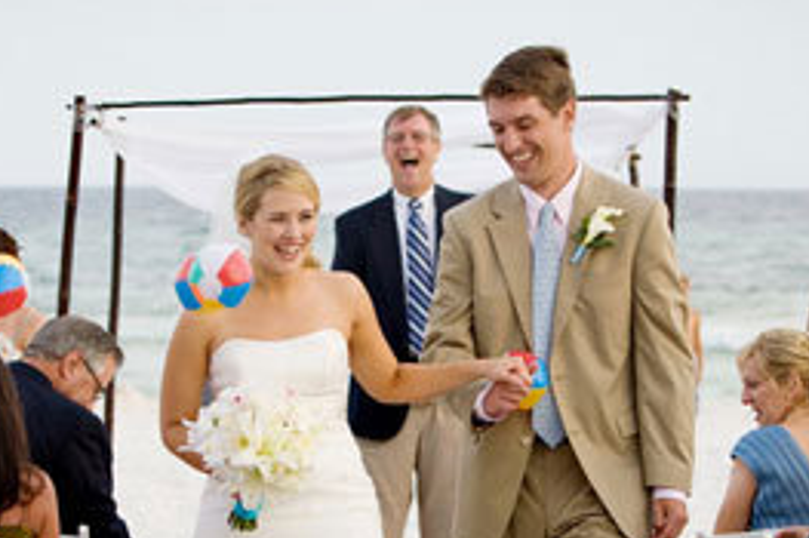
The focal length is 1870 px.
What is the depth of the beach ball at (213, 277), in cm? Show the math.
Opposite edges: (174, 278), (253, 278)
True size ≈ 23.3 cm
Size in pixels = 253 - 174 = 79 px
Depth = focal length * true size / size in pixels = 1870 * 23.3 / 79 = 551.5 cm
